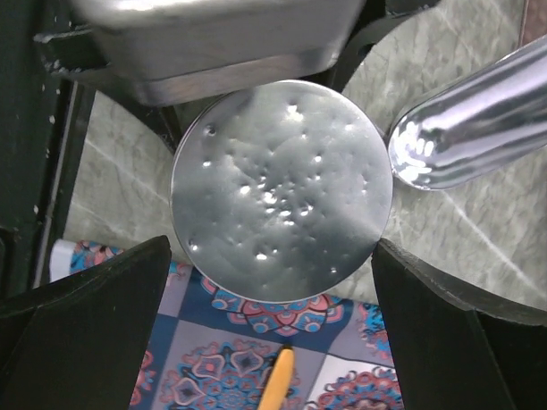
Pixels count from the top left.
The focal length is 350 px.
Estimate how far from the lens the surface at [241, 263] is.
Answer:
Roughly 0.130 m.
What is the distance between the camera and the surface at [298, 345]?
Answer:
It's about 0.265 m away.
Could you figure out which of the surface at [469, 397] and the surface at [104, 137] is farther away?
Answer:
It's the surface at [104, 137].
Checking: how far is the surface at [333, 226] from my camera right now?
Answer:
Looks like 0.133 m.
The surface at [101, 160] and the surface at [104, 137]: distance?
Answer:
Roughly 0.015 m.
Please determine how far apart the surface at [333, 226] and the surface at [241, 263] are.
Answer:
Around 0.037 m, point to point.
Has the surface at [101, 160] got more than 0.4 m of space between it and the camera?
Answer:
Nope
